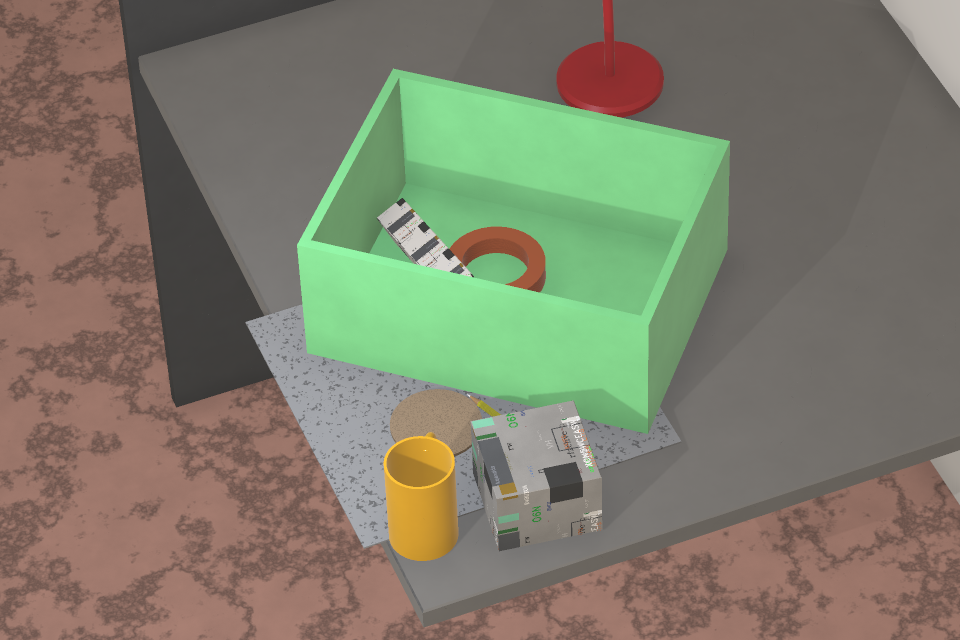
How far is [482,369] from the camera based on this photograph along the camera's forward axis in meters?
4.03

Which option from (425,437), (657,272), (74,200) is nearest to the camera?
(425,437)

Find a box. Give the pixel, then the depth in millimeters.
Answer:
(536,475), 3857 millimeters

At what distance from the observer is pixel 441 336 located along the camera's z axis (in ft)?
13.16

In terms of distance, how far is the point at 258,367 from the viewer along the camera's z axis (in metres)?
4.92

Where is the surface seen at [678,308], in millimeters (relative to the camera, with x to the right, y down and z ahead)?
(217, -13, 4015)

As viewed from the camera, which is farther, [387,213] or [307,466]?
[307,466]

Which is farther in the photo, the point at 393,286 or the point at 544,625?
the point at 544,625

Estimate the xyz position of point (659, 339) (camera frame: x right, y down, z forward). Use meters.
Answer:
(0.193, 0.021, 3.956)

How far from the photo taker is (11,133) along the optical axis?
5.30 metres

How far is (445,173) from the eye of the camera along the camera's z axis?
425.7 cm

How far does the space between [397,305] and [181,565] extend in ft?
2.77

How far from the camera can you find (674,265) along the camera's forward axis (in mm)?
3948

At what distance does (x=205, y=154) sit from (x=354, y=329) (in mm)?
403

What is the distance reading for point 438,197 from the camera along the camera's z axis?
427.4 cm

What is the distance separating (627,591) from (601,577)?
40 mm

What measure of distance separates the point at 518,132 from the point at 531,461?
469 millimetres

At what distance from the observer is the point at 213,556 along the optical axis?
473.0cm
